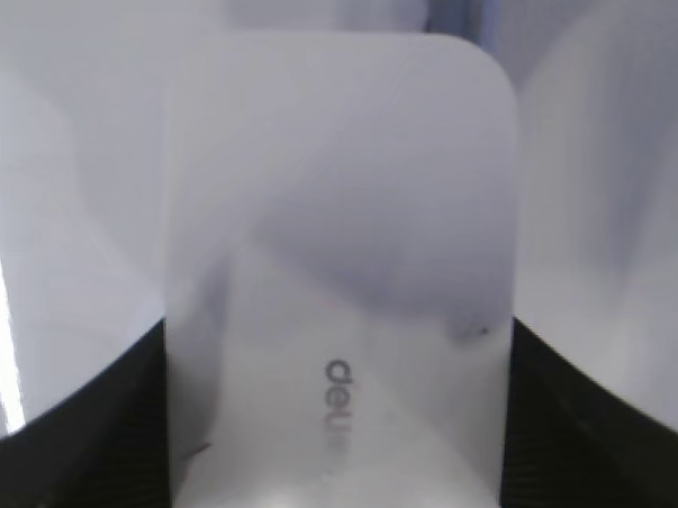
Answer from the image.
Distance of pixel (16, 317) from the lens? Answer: About 177 millimeters from the camera.
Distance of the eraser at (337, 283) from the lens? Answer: About 95 millimeters from the camera.
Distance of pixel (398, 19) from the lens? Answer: About 142 millimeters from the camera.
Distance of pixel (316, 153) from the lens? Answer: About 92 millimeters from the camera.
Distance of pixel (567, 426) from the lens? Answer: About 80 millimeters from the camera.
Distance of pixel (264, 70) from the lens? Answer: About 89 millimeters from the camera.
